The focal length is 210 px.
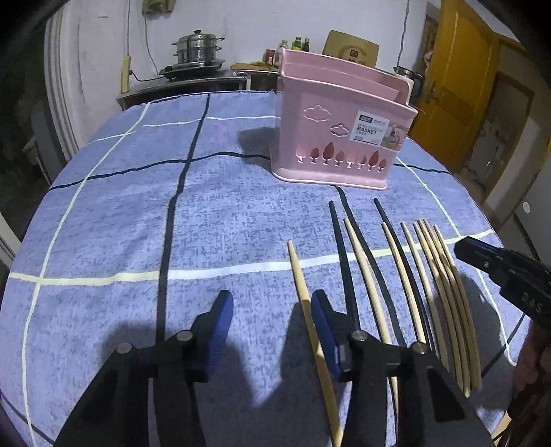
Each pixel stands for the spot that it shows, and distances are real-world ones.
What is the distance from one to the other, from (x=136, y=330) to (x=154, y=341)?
16 millimetres

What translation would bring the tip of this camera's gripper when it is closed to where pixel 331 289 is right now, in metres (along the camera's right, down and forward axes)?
(0.041, 0.000, 0.013)

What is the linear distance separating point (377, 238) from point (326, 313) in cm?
11.7

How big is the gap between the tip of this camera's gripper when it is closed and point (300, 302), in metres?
0.02

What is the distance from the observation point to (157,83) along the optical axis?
798 mm

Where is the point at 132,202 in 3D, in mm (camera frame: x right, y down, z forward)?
(-142, -39, 176)

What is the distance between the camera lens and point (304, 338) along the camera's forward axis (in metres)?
0.12

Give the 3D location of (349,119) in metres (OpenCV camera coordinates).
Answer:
(0.072, -0.115, 0.168)

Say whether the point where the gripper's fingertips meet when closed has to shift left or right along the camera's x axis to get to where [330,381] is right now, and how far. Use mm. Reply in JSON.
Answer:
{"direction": "right", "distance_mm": 35}

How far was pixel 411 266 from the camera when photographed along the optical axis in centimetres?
16.3

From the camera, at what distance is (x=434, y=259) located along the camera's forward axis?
170 mm

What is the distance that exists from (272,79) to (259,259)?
1.40m

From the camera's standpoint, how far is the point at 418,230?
0.623ft

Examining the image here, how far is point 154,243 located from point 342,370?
0.15 metres

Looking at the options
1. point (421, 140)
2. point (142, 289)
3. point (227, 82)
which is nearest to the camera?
point (142, 289)

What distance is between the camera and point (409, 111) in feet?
0.50

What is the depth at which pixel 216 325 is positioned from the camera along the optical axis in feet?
0.28

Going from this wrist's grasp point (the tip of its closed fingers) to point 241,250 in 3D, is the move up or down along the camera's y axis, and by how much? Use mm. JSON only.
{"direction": "up", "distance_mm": 27}

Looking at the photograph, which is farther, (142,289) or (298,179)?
(298,179)

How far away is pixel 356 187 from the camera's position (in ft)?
0.74

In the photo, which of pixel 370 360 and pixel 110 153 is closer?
pixel 370 360

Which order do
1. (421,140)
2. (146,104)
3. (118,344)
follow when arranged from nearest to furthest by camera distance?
(118,344)
(146,104)
(421,140)

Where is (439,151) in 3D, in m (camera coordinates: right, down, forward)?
(1.378, -0.742, 1.226)

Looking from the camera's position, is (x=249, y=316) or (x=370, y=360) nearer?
(x=370, y=360)

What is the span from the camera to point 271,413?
90 mm

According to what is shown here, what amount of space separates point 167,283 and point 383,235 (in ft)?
0.62

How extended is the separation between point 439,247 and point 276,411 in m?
0.22
